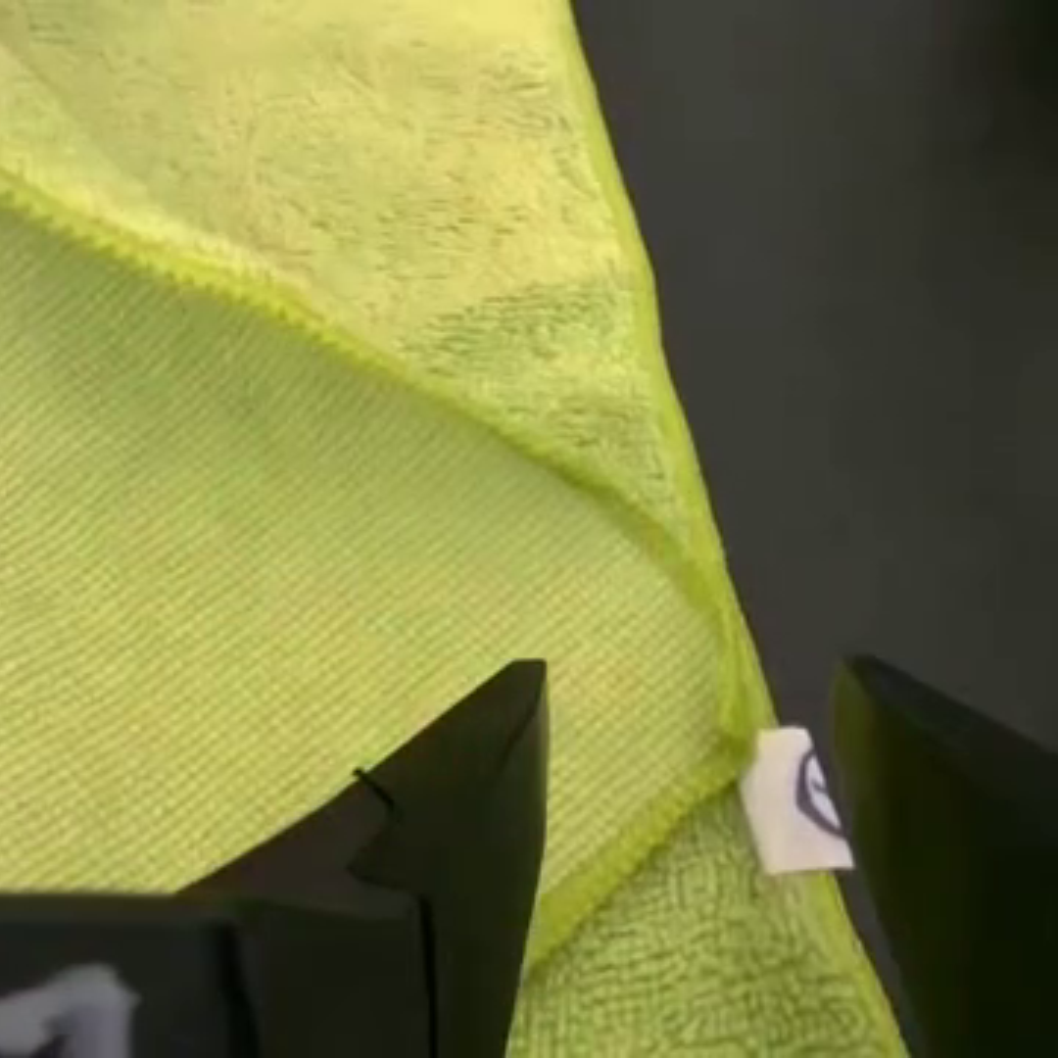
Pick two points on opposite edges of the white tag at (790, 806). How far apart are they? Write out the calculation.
Real span: about 2.1 cm
Opposite edges: (769, 731), (810, 872)
Span in pixels = sqrt((810 - 769)^2 + (872 - 731)^2) = 147 px
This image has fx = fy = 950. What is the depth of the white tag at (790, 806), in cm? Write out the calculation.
Distance from the camera = focal length * real span / span in pixels = 950 * 2.1 / 147 = 13.6 cm
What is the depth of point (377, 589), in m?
0.15
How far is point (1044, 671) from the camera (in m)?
0.15
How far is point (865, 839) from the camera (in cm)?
9.5
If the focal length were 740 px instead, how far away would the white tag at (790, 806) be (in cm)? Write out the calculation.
Distance from the camera = focal length * real span / span in pixels = 740 * 2.1 / 147 = 10.6 cm
